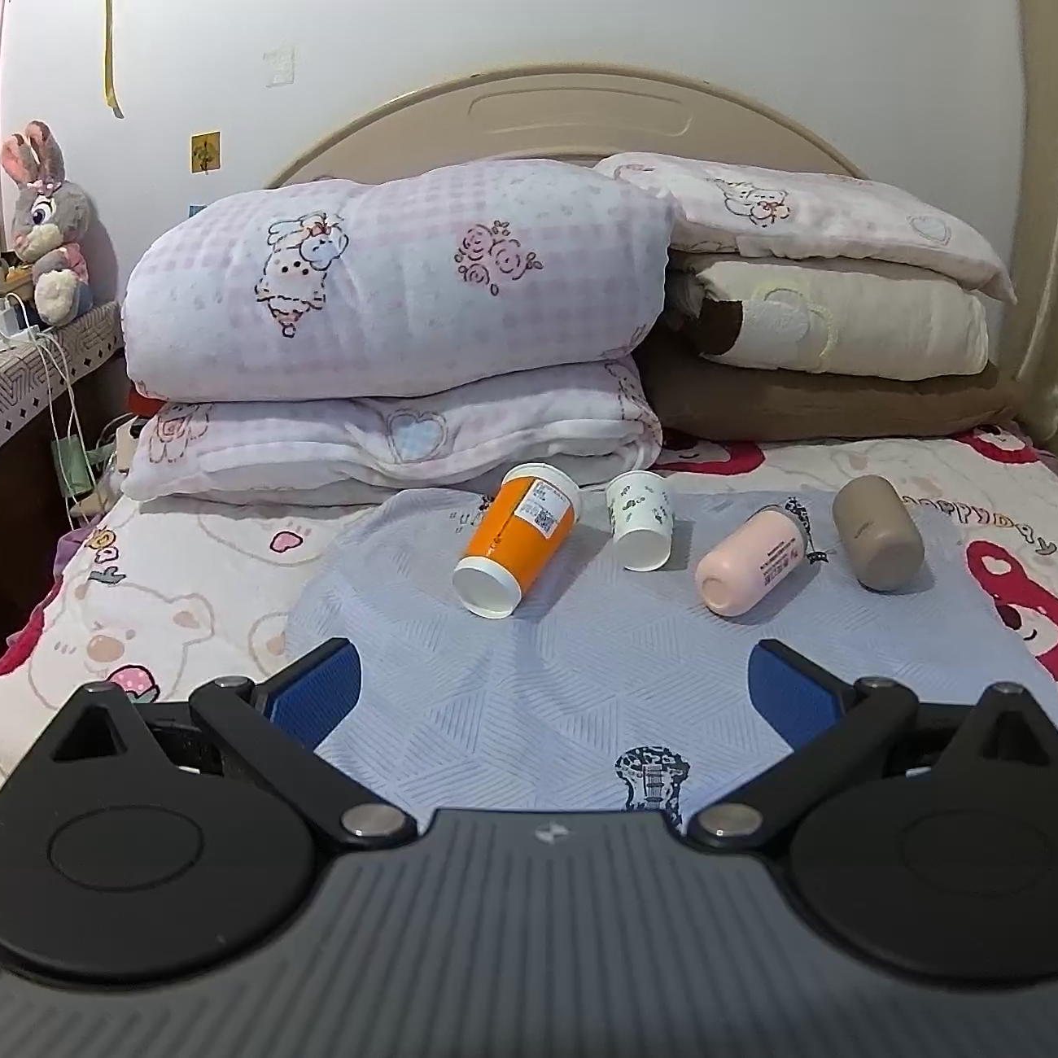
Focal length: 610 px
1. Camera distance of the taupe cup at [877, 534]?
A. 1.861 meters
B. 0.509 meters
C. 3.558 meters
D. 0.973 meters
B.
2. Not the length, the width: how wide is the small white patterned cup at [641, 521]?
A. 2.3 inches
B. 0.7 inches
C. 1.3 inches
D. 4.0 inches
A.
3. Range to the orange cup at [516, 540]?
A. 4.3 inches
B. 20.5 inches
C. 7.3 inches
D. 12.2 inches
B.
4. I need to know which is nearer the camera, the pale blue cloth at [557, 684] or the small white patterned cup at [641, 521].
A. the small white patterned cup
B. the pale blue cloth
B.
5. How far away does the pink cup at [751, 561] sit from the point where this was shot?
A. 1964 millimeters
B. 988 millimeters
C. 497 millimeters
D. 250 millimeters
C.
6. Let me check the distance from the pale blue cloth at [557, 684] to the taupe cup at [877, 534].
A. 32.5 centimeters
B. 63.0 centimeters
A.
